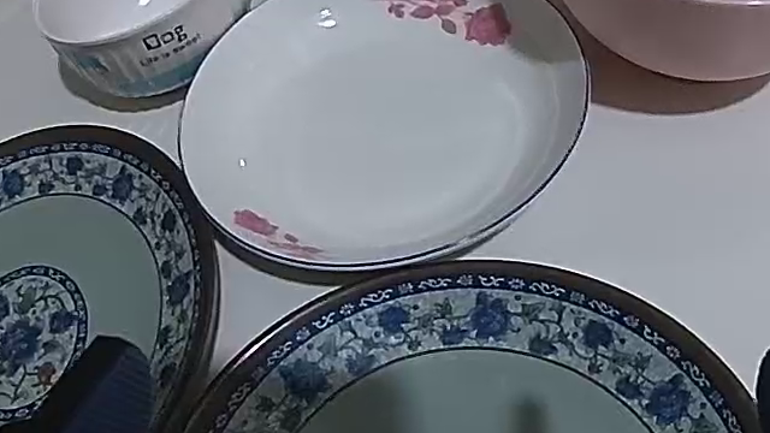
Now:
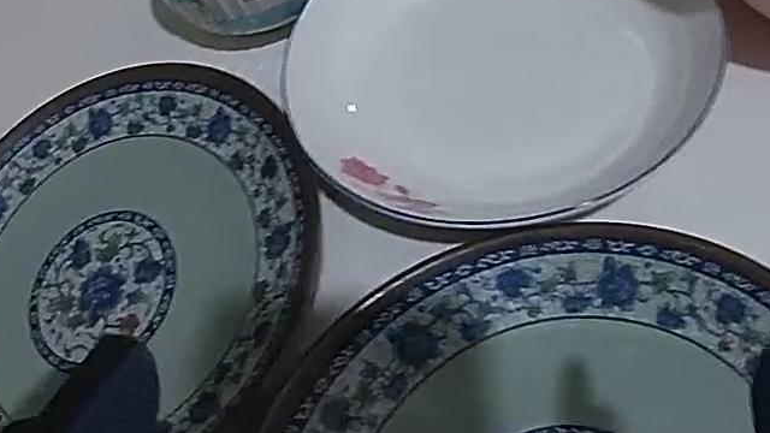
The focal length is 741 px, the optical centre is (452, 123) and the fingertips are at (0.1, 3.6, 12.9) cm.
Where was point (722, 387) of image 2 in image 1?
[597, 407]
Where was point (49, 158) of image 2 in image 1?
out of view
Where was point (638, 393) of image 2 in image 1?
[515, 416]
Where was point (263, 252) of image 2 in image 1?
[166, 300]
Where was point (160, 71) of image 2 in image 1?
[67, 133]
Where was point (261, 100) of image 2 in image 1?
[160, 158]
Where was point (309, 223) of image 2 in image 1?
[206, 271]
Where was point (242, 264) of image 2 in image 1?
[147, 311]
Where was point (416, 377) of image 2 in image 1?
[309, 409]
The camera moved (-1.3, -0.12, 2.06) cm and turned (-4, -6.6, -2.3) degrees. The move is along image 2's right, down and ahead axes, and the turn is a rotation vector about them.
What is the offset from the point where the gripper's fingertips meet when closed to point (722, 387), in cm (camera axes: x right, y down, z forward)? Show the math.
In image 1: (597, 407)
Lens distortion: too large to triangulate
Depth ≈ 20.2 cm
Right of the camera ≈ 8.1 cm
Down from the camera ≈ 7.9 cm
From the fingertips = (right, down, depth) − fingertips = (8.1, 7.9, 20.2) − (0.1, 3.6, 12.9) = (8.0, 4.3, 7.3) cm
Between the fingers? no
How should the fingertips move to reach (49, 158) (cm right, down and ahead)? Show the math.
In image 1: out of view, so can't triangulate
Depth ≈ 30.8 cm
Right of the camera ≈ -18.7 cm
Down from the camera ≈ 1.6 cm
From the fingertips = (right, down, depth) − fingertips = (-18.7, 1.6, 30.8) − (0.1, 3.6, 12.9) = (-18.8, -2.0, 17.9) cm
Between the fingers? no
